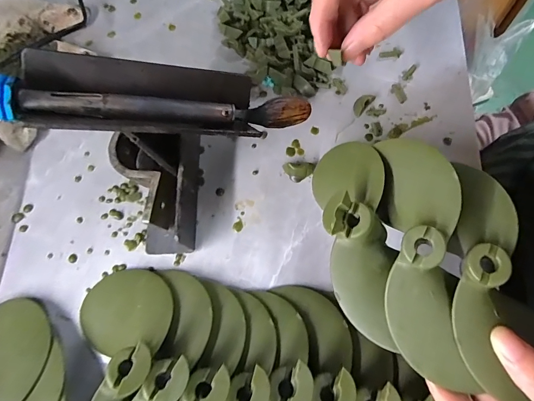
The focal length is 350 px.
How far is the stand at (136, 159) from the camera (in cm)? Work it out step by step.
Edge pixels: (17, 87), (251, 87)
True size ≈ 16.3 cm
Size in the image = 251 − 17 = 234 px
Depth = focal length × true size ÷ size in the image = 350 × 16.3 ÷ 234 = 24.4 cm
